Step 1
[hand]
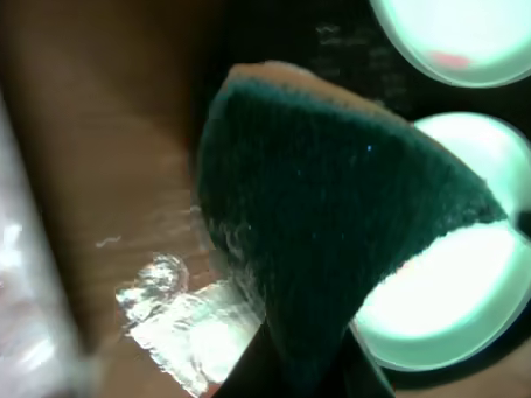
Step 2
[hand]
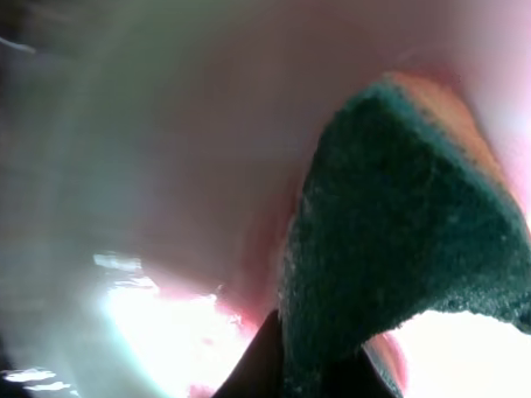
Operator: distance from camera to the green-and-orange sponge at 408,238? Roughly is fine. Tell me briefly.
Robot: 8cm, roughly.
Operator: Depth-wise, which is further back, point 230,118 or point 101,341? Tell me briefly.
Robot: Point 101,341.
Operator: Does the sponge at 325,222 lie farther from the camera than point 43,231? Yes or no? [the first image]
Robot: no
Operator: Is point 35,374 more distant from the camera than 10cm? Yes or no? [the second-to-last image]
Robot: yes
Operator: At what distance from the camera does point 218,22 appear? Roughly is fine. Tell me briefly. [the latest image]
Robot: It's 7cm away.
